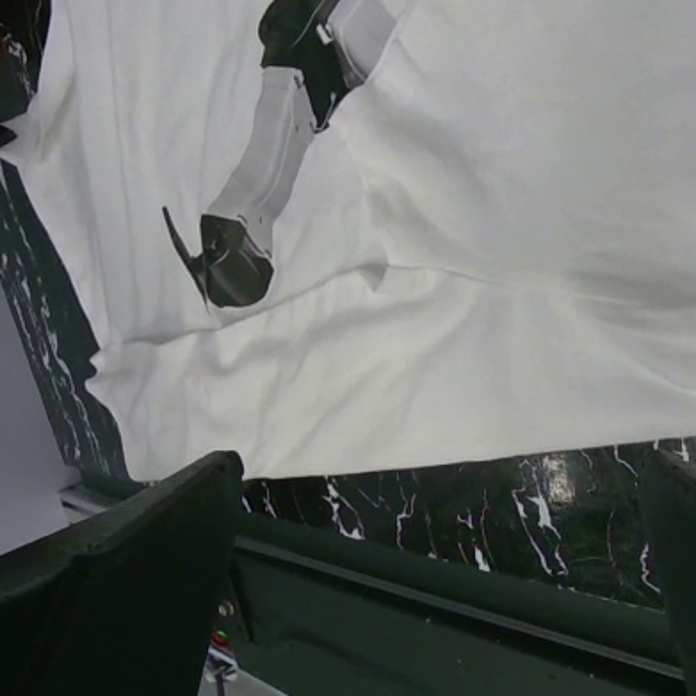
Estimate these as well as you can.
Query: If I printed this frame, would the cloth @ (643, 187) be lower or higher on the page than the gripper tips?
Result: higher
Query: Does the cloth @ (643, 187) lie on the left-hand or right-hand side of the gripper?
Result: right
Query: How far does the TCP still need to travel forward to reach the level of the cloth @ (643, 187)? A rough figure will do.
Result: 12 cm
